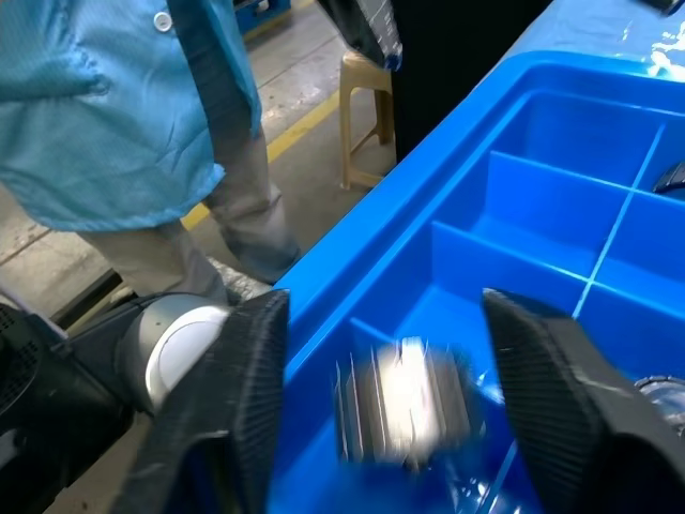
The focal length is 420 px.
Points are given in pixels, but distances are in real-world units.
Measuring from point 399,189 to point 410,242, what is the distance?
2.0 cm

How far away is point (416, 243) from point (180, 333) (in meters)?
0.213

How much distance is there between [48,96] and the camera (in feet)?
1.410

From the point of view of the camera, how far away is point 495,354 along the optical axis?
10.3 cm

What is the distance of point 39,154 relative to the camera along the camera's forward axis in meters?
0.470

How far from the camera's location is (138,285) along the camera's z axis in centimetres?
73.3

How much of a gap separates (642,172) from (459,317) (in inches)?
3.75

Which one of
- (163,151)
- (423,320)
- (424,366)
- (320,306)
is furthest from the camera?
(163,151)

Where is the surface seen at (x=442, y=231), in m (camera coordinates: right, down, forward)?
(0.040, -0.010, 0.159)

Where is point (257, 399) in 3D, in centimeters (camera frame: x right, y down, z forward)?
(-1.3, 2.3, 7.0)

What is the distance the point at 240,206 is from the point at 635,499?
0.841 meters

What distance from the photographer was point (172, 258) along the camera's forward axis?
70.2 cm

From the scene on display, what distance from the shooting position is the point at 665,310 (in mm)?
126

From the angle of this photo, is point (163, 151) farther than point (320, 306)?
Yes

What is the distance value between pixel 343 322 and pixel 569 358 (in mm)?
74

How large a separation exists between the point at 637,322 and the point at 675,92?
104 mm

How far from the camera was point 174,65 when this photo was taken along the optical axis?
500 millimetres

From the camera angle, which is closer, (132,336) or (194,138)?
(132,336)

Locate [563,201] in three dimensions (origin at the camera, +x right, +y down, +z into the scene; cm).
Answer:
(9.4, -2.4, 17.3)

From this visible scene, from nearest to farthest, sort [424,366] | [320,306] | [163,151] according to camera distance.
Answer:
[424,366] → [320,306] → [163,151]

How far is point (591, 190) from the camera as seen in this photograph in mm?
164

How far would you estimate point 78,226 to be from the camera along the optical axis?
552 mm
